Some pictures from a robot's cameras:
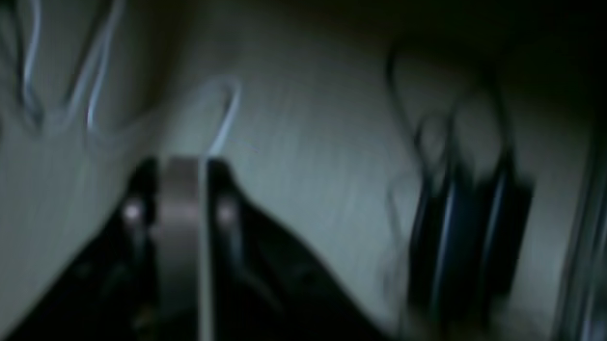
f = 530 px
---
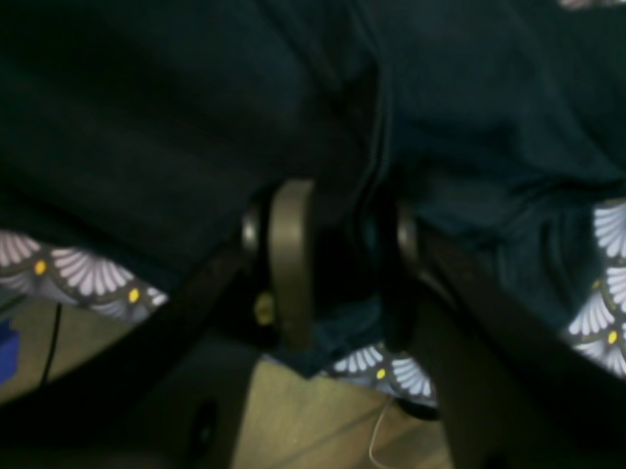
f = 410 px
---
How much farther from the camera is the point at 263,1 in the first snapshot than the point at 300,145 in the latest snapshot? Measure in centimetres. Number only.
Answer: 21.9
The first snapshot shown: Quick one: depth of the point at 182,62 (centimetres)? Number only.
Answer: 33.8
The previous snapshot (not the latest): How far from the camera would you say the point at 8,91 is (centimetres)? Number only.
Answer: 29.8
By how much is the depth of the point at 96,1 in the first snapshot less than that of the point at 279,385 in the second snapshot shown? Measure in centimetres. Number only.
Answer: 52.6
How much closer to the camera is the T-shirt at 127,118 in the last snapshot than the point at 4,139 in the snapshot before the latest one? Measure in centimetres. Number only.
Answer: 15.2
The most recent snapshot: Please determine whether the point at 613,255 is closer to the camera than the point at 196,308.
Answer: nope
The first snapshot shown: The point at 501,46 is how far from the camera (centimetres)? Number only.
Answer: 42.6
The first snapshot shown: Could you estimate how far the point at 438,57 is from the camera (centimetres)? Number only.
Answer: 40.7
